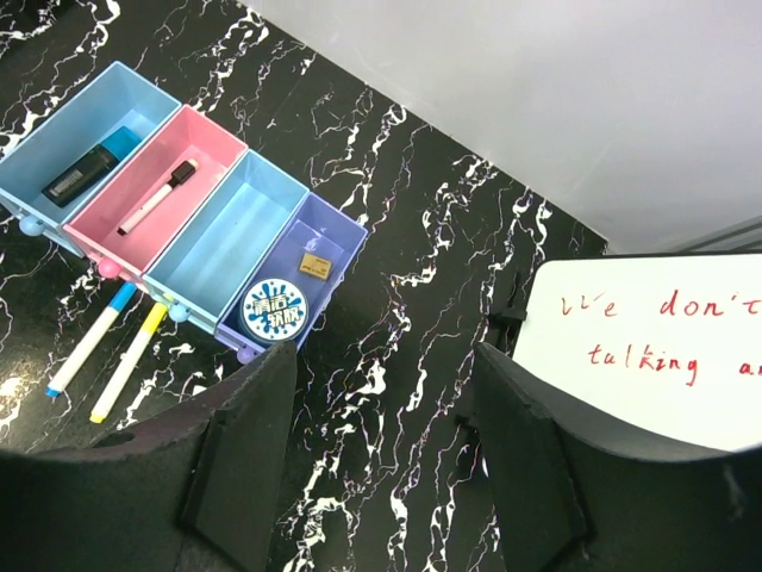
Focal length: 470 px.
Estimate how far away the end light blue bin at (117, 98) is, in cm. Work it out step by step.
True size ≈ 18.0 cm
Edge pixels: (28, 228), (131, 71)
Apparent size = √((131 − 28)² + (228 − 71)²) = 188 px
Depth = focal length × true size ÷ apparent size = 470 × 18.0 ÷ 188 = 45.0 cm
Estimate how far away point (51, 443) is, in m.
0.41
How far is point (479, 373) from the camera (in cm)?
13.4
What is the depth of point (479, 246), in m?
0.63
